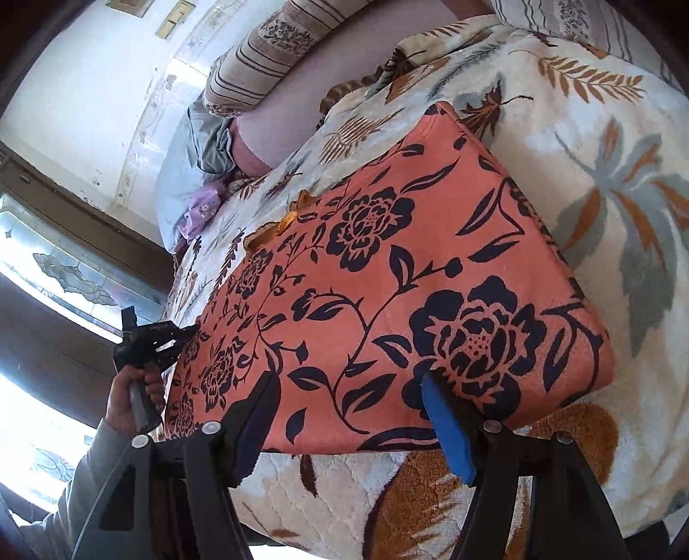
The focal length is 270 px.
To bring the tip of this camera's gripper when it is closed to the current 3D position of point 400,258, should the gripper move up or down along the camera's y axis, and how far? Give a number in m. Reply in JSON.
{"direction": "up", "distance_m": 0.062}

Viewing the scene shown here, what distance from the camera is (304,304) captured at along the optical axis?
0.614 feet

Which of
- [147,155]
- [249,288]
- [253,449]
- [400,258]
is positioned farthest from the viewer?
[147,155]

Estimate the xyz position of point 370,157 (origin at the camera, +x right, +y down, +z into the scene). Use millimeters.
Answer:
(26, -176, 285)

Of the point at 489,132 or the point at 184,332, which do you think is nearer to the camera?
the point at 489,132

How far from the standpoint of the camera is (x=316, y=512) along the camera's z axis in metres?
0.133

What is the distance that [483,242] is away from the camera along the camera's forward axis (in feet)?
0.367

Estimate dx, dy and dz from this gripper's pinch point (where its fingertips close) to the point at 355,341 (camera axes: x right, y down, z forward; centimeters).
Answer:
(0.2, -1.5, 1.5)

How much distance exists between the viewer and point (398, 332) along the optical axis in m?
0.129

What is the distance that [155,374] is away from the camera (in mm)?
314

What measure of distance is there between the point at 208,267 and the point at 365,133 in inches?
17.56

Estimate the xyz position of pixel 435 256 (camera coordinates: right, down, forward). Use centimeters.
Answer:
(4.5, -2.4, 13.2)

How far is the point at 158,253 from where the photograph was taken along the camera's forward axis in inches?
44.79

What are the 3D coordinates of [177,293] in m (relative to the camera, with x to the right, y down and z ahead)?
(-0.579, -0.031, 0.756)

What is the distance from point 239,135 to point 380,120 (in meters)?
0.469

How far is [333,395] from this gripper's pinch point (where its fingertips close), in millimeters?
18

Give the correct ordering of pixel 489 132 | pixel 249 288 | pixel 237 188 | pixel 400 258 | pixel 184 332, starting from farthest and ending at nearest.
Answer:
pixel 237 188 > pixel 184 332 > pixel 249 288 > pixel 489 132 > pixel 400 258

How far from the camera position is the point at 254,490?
0.176 metres

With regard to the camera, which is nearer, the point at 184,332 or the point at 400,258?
the point at 400,258

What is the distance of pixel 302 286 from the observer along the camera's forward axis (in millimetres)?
205

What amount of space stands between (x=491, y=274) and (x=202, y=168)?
2.684 ft

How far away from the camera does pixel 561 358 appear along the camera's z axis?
67mm

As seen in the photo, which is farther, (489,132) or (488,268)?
(489,132)

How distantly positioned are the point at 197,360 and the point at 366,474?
283mm

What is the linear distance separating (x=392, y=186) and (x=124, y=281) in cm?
137.8

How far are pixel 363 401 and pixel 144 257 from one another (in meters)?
1.459

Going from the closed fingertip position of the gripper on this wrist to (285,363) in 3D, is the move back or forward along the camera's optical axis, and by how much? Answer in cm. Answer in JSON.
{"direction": "forward", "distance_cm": 4.4}
